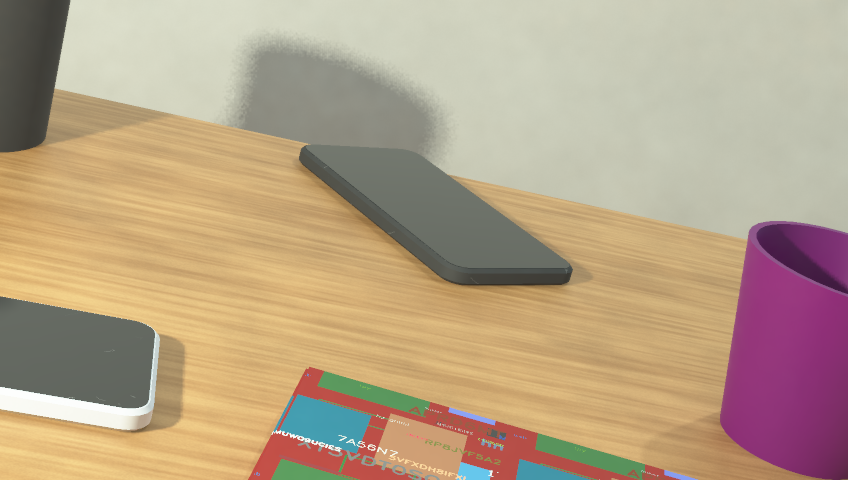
1. What's the camera depth reading for pixel (464, 85) in cm?
Pixel (464, 85) is at a depth of 115.5 centimeters.
2. Give me the depth of pixel (56, 403). I need it in cm.
Measured from the camera, pixel (56, 403) is 51.6 centimeters away.
3. The phone seen at (435, 217) vs pixel (757, 356): is the first one nearer the camera?
no
4. Can you measure the phone seen at (435, 217) to pixel (56, 403) in cm?
The distance from the phone seen at (435, 217) to pixel (56, 403) is 28.5 centimeters.
5. Depth-wise, how much farther is pixel (738, 3) than pixel (419, 177) in cm?
The depth of pixel (738, 3) minus the depth of pixel (419, 177) comes out to 33.0 centimeters.
6. Estimate how far from the lens pixel (831, 193) is. I need it in cm.
Pixel (831, 193) has a depth from the camera of 120.3 centimeters.
7. how far pixel (464, 85) from pixel (419, 177)
I need it in cm.
In the real scene, pixel (464, 85) and pixel (419, 177) are separated by 34.7 centimeters, point to point.
8. depth of pixel (421, 111)
I need it in cm.
Measured from the camera, pixel (421, 111) is 115.9 centimeters away.
